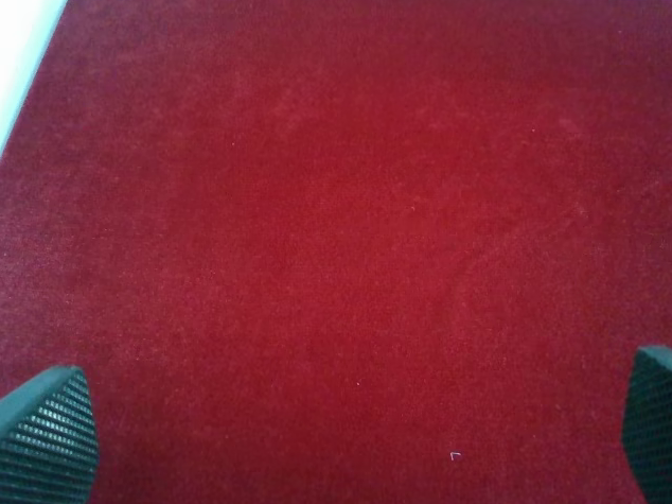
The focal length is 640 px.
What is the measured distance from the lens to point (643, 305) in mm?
404

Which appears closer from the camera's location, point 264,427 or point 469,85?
point 264,427

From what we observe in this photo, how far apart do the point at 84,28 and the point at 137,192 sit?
19.2 centimetres

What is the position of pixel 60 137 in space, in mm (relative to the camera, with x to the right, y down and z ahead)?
(-203, -85, 484)

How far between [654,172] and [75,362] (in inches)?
15.97

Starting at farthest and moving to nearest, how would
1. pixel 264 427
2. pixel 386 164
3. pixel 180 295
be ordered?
1. pixel 386 164
2. pixel 180 295
3. pixel 264 427

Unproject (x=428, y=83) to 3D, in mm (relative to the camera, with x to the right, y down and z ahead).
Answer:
(74, -134, 514)

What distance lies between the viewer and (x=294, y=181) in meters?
0.460

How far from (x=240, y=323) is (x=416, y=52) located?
0.911 feet

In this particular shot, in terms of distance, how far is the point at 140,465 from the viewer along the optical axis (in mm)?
352

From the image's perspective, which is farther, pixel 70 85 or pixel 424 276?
pixel 70 85

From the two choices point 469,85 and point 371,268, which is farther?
point 469,85

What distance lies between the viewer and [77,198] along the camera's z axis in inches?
17.83

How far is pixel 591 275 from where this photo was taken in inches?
16.37

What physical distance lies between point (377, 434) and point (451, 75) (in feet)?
0.976

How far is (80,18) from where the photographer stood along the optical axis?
559 millimetres

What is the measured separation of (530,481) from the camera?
346 millimetres

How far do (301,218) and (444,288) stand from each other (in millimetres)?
108

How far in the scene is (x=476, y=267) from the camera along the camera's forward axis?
1.376 ft

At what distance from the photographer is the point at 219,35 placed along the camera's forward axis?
1.796 feet

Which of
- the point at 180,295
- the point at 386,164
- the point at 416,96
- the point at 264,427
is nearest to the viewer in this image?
the point at 264,427

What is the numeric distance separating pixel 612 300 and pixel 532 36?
0.252m

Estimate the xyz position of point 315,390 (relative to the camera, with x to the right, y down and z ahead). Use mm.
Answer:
(-12, 80, 374)
